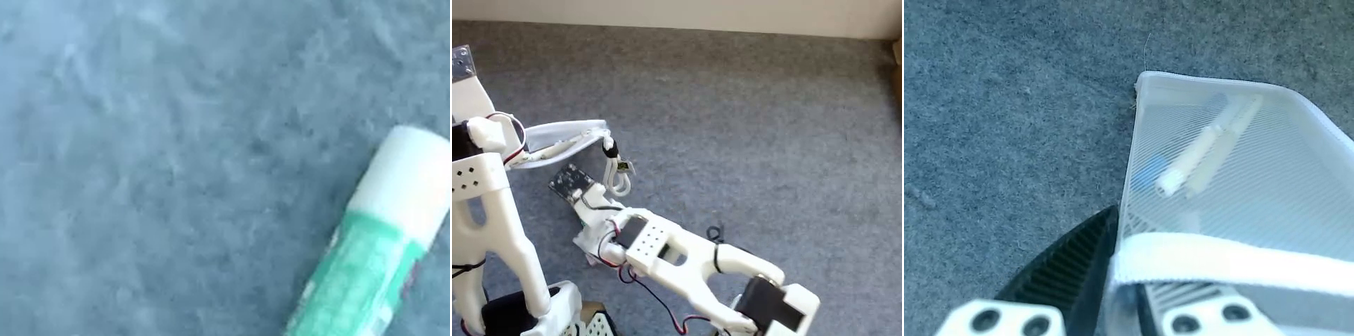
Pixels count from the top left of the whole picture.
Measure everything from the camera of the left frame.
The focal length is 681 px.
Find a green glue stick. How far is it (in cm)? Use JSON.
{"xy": [358, 292], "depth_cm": 13.7}
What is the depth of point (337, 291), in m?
0.14
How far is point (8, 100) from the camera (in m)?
0.17
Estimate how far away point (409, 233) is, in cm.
13.9
